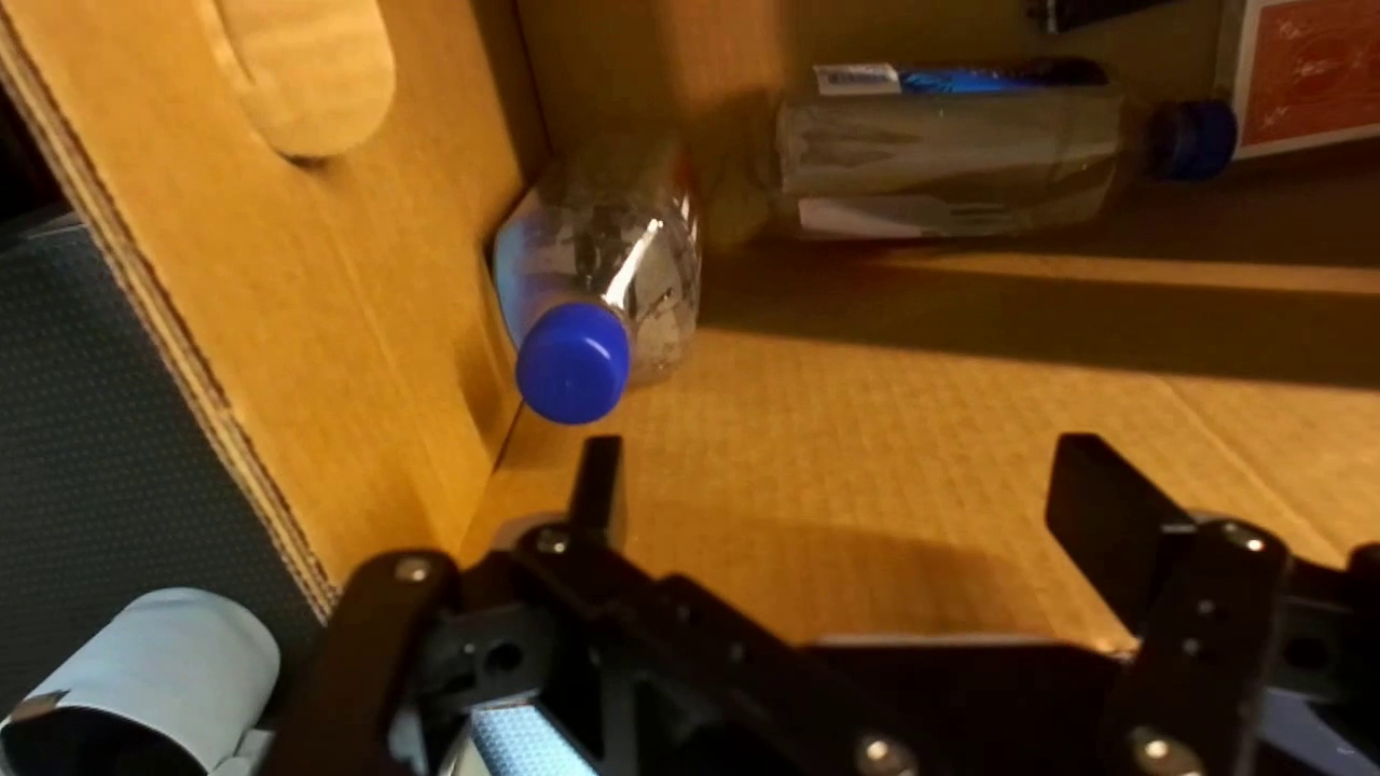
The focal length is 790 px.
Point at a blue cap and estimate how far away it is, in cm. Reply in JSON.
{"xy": [573, 351], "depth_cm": 20.7}
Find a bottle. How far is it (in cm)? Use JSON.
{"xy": [596, 246], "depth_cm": 23.5}
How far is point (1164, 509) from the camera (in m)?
0.13
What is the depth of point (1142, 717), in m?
0.07
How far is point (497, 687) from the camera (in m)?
0.11
